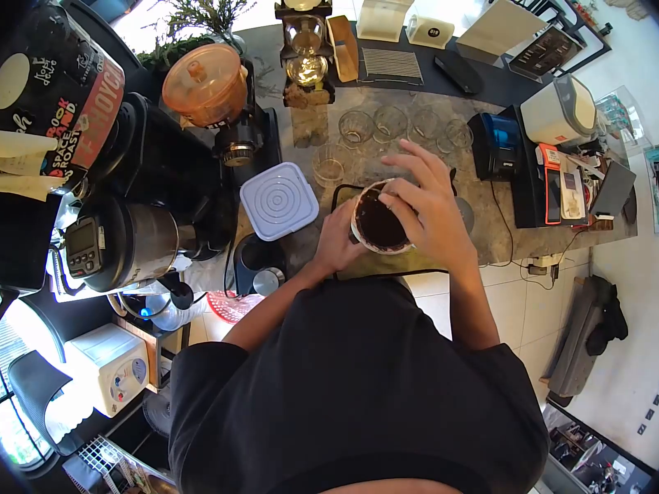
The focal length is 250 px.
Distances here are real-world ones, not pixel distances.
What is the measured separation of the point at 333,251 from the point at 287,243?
133mm

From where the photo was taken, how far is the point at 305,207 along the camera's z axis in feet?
1.272

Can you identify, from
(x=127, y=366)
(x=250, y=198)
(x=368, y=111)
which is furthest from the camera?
(x=127, y=366)

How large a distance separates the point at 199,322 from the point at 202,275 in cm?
113.2

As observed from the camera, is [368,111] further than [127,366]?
No

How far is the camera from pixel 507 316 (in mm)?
1620

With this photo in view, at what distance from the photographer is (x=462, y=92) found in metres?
0.567

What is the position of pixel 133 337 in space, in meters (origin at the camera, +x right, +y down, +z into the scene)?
(-1.026, 0.467, 0.959)

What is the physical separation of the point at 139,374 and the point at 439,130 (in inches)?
64.21

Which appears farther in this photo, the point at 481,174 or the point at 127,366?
the point at 127,366

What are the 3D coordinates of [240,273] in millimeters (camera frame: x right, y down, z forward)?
(-210, 62, 572)

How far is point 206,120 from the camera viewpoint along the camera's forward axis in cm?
26.3

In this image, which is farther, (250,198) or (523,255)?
(523,255)

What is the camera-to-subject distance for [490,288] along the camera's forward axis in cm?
159.7

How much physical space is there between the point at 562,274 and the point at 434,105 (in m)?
2.204

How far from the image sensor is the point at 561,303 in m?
1.596

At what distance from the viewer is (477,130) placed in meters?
0.547

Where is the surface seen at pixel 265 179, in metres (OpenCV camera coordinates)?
(-0.102, -0.106, 0.383)

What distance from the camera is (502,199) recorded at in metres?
0.593

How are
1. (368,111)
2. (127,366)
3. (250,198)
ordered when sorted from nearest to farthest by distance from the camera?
1. (250,198)
2. (368,111)
3. (127,366)

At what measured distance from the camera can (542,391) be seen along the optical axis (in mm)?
1707

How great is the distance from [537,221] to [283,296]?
2.190 feet

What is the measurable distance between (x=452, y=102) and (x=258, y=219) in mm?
626
